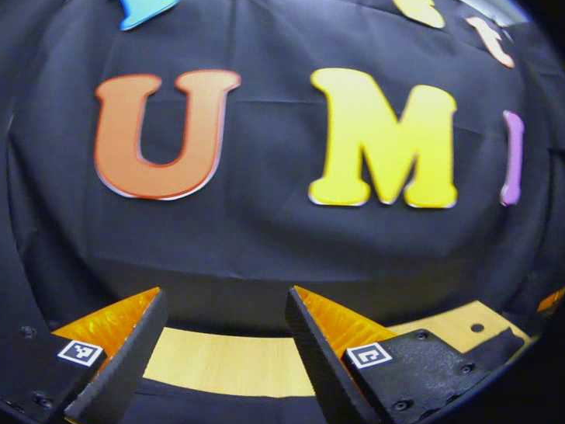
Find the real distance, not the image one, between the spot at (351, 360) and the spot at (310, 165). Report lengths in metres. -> 0.411
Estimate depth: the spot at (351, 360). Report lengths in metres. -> 0.068
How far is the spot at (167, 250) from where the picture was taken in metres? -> 0.450
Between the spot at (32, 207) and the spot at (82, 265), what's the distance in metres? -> 0.229
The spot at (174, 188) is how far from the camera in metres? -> 0.431
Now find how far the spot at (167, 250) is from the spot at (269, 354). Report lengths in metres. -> 0.371
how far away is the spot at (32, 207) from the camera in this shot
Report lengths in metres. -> 0.389
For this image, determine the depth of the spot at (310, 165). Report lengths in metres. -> 0.449
